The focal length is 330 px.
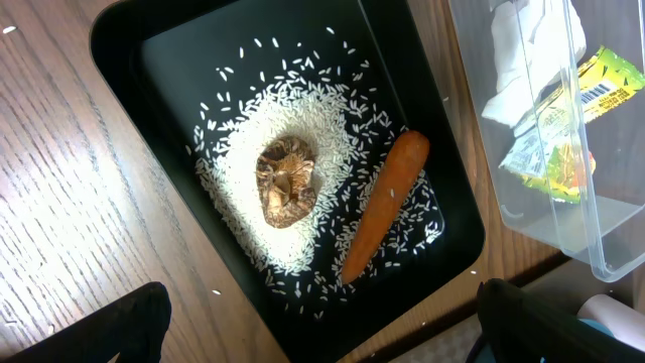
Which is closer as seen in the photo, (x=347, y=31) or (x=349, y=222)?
(x=347, y=31)

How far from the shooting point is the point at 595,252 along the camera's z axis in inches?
9.51

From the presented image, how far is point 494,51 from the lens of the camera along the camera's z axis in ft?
0.832

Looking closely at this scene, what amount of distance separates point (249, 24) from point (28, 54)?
0.131 meters

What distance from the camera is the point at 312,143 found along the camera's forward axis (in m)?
0.251

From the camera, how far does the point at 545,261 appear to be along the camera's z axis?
1.197 feet

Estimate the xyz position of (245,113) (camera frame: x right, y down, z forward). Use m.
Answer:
(-0.056, -0.049, 0.232)

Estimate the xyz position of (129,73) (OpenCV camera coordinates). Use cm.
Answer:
(-12.3, -6.9, 20.5)

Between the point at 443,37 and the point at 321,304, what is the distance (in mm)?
248

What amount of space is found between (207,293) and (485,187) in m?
0.268

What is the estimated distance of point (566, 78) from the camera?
0.205 meters

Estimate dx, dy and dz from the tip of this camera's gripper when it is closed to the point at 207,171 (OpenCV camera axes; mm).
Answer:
(-82, -41, 136)

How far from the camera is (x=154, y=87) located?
212 mm

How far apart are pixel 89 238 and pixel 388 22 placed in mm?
257

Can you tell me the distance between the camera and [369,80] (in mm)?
258

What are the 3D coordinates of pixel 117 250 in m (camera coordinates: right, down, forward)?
(-0.144, 0.047, 0.226)

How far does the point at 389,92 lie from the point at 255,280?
0.184 metres

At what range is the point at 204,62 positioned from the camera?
21.9 cm

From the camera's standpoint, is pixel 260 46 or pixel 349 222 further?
pixel 349 222

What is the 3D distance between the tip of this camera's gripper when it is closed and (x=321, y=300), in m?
0.197

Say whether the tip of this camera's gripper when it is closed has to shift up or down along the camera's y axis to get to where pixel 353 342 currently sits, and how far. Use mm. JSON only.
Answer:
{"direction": "down", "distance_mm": 94}

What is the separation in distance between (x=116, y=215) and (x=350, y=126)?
0.179 meters

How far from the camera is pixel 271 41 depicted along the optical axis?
0.753 ft

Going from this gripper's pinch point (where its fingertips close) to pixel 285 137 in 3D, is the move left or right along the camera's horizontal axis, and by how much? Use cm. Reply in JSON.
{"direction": "left", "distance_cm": 2.8}

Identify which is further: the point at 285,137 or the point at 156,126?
the point at 285,137
